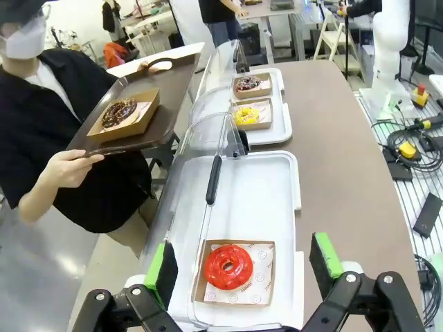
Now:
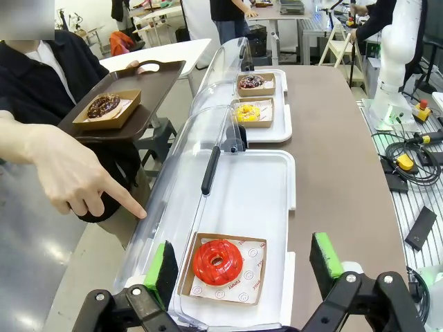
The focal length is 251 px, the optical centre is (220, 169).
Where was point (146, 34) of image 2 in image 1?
[139, 43]
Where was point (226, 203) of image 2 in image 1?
[232, 207]
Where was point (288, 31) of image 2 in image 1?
[281, 26]
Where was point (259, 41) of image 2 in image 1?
[253, 40]
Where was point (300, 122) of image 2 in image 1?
[299, 120]
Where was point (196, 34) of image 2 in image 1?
[190, 38]
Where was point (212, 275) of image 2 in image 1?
[224, 280]
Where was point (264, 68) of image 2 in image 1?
[259, 67]
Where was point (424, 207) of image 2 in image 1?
[430, 193]
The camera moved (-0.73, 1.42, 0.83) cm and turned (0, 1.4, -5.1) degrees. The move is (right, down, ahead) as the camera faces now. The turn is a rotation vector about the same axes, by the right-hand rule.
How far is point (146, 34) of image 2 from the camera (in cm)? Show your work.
Match in image 1: (139, 43)
Lens distortion: too large to triangulate
Depth by eye ≈ 386.7 cm
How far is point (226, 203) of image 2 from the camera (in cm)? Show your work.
Match in image 1: (232, 207)
Lens distortion: small
Without the rotation = (232, 207) rotated by (0, -1.4, 5.1) degrees = (222, 208)
Disparity in y = 208 - 203 = 5 px, too small to triangulate
Depth by eye ≈ 56.8 cm
